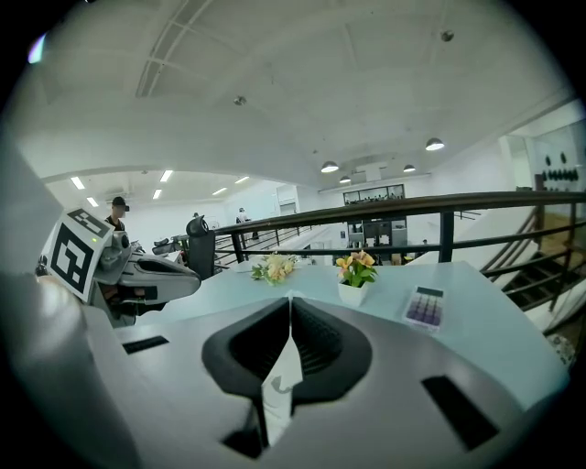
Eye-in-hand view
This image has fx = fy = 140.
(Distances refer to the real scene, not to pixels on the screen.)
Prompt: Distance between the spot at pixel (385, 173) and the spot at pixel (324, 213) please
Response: I get 616 centimeters.

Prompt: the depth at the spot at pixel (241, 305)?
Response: 41 centimeters, roughly.

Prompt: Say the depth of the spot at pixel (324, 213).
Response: Roughly 69 centimeters.

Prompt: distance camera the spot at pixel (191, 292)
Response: Roughly 15 centimeters.

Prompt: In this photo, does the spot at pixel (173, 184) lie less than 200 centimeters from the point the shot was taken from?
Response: no

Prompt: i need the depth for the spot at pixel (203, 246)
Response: I'd estimate 108 centimeters.

